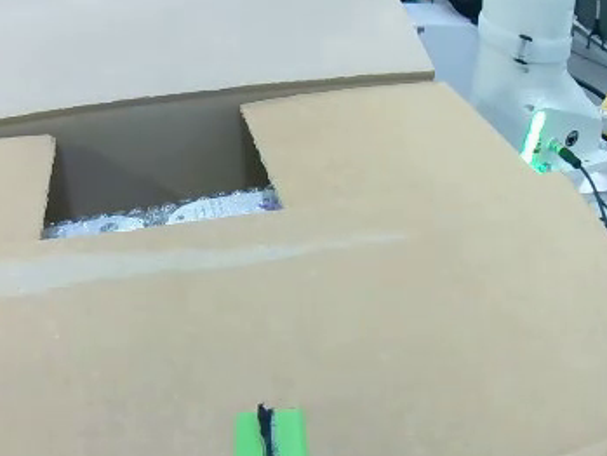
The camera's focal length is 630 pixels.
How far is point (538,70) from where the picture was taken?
around 671 millimeters

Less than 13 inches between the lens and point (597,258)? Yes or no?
yes

